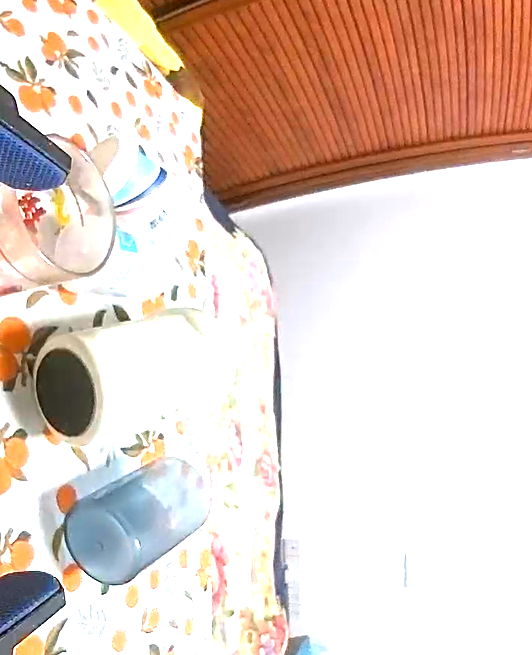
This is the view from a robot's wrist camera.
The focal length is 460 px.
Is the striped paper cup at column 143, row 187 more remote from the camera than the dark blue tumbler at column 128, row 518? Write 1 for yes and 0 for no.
1
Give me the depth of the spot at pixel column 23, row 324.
~27 cm
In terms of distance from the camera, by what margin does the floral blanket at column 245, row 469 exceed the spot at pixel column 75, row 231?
~103 cm
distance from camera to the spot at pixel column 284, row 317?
~242 cm
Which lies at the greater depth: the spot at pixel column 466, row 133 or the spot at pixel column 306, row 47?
the spot at pixel column 466, row 133
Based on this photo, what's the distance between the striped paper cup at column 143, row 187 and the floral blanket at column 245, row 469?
~102 cm
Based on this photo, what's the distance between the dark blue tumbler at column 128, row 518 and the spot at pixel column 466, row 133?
~139 cm
